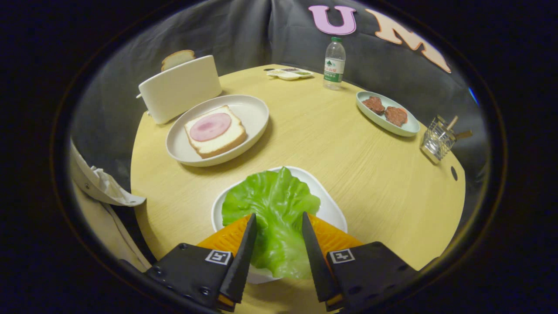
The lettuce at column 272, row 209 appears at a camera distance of 146 mm.
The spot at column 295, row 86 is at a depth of 403 mm.
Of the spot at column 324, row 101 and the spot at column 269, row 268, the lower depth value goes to the spot at column 269, row 268.
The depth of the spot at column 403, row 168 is 205 mm.
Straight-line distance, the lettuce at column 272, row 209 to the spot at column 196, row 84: 378 mm.
